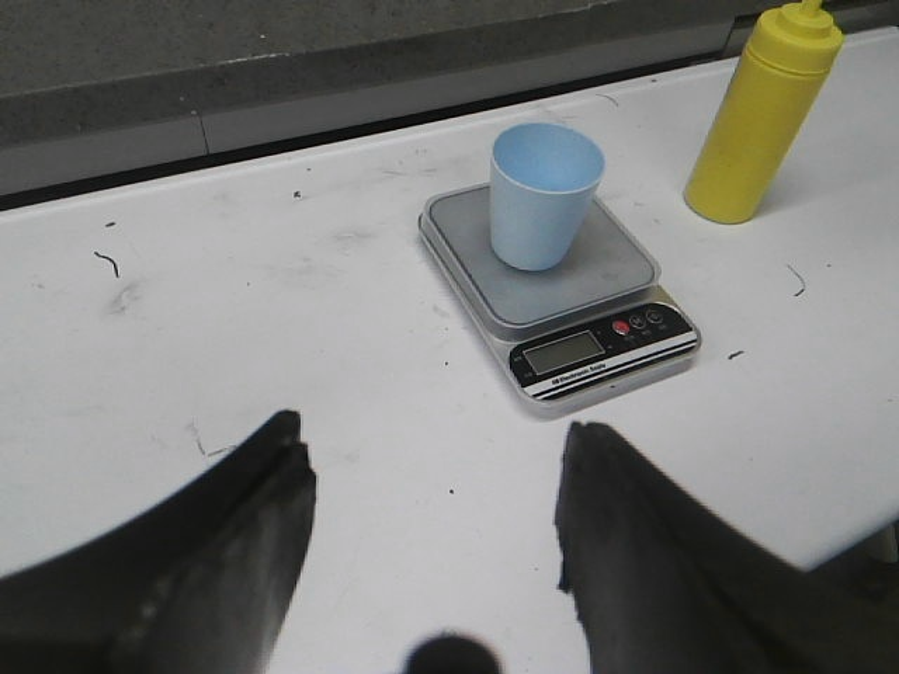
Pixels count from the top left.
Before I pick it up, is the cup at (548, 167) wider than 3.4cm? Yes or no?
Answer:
yes
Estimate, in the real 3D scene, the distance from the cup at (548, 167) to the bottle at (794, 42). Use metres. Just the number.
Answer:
0.193
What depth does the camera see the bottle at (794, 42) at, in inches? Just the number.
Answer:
19.2
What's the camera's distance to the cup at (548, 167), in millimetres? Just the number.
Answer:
485
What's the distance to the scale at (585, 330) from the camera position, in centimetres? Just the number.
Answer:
48.3
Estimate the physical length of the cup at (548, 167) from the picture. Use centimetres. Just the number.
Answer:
9.8
